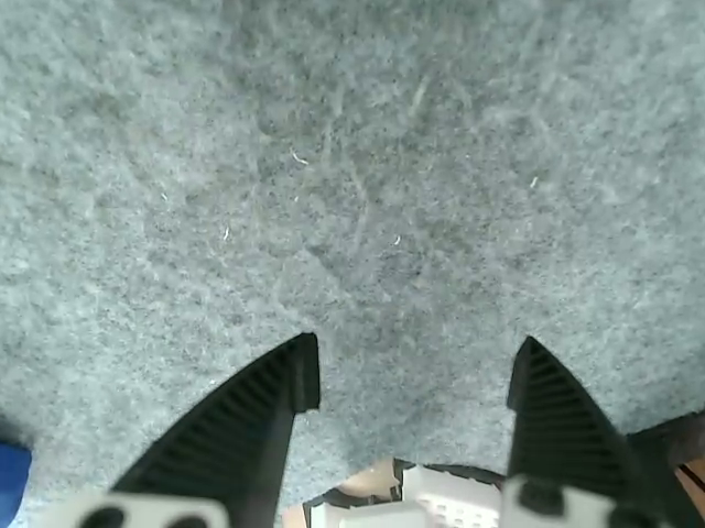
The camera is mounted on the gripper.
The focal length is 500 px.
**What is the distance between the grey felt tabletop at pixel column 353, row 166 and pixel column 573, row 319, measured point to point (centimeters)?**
The distance is about 11.0cm.

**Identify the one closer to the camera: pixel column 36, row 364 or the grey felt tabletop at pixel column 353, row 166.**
The grey felt tabletop at pixel column 353, row 166 is in front.

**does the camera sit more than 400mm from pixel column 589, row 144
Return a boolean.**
False

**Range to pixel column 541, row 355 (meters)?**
Maybe 0.116m.

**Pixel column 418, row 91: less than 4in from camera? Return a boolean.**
False

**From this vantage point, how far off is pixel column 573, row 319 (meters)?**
Approximately 0.197m.

